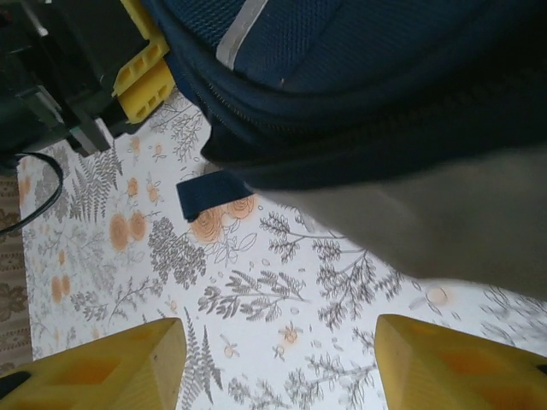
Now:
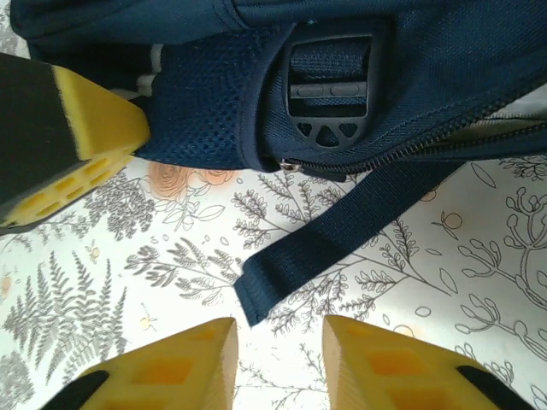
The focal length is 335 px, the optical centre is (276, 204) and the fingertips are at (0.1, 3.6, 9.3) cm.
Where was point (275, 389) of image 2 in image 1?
[347, 376]
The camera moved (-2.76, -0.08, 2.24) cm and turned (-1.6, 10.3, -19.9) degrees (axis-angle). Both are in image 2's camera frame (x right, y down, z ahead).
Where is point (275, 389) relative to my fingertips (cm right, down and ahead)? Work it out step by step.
In image 1: (347, 376)
Lens distortion: small
With the camera's turn undone = (347, 376) rotated by (1.6, -10.3, 19.9) degrees = (227, 367)
Disparity in x = 227 - 275 = -48 px
Pixels from centre = 227 - 276 = -49 px
Depth = (focal length * move right - pixels from centre * move ahead) / disparity = (335 * (-2.76) - (-49) * 2.24) / (-48) = (-924.6 - (-109.76)) / (-48) = -814.84 / (-48) = 17.0 cm
Right of the camera = (x - centre x) * depth / focal length = (275 - 276) * 17.0 / 335 = -0.1 cm
Down from the camera = (y - centre y) * depth / focal length = (389 - 204) * 17.0 / 335 = 9.4 cm
From the fingertips = (right, down, depth) - fingertips = (-0.1, 9.4, 17.0) - (0.1, 3.6, 9.3) = (-0.2, 5.8, 7.7) cm
If I closed now, would that point be between the fingertips? no
